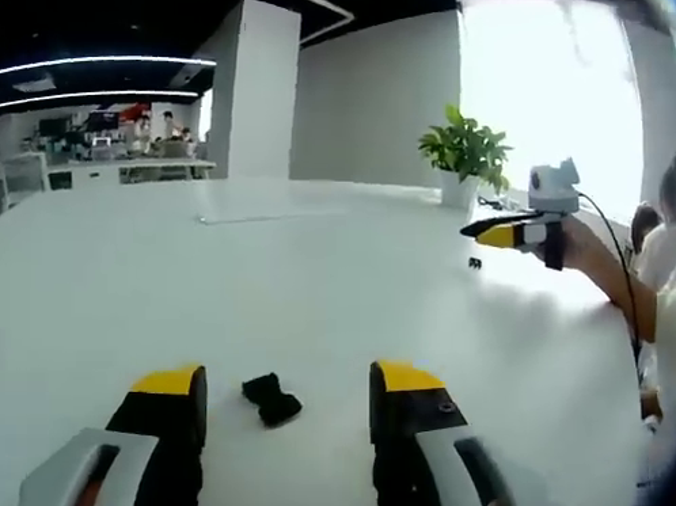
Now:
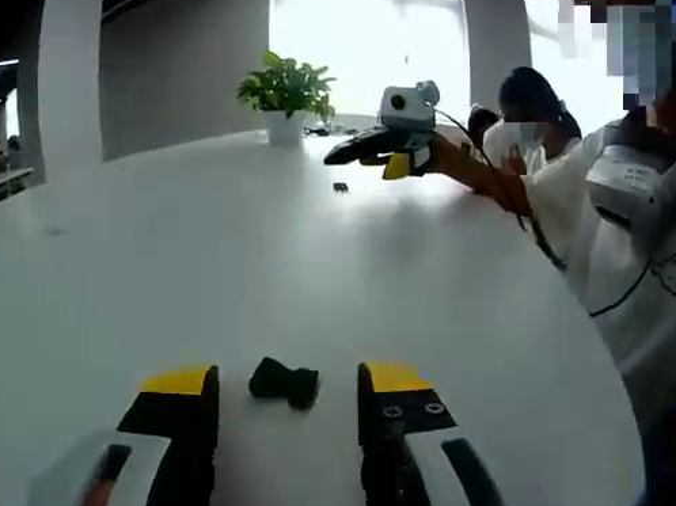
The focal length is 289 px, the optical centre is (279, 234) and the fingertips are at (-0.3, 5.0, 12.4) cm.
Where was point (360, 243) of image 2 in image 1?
[477, 323]
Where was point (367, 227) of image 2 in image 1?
[490, 310]
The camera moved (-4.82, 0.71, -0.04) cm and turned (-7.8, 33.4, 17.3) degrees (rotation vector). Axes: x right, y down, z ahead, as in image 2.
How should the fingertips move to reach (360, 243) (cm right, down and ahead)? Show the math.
Match in image 1: (477, 323)
Lens distortion: too large to triangulate
Depth ≈ 26.0 cm
Right of the camera ≈ 7.5 cm
Down from the camera ≈ 0.9 cm
Offset = (right, down, depth) − fingertips = (7.5, 0.9, 26.0) − (-0.3, 5.0, 12.4) = (7.8, -4.1, 13.6) cm
Between the fingers? no
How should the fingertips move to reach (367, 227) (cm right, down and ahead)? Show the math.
Match in image 1: (490, 310)
Lens distortion: too large to triangulate
Depth ≈ 29.2 cm
Right of the camera ≈ 9.2 cm
Down from the camera ≈ -0.7 cm
Offset = (right, down, depth) − fingertips = (9.2, -0.7, 29.2) − (-0.3, 5.0, 12.4) = (9.5, -5.7, 16.8) cm
Between the fingers? no
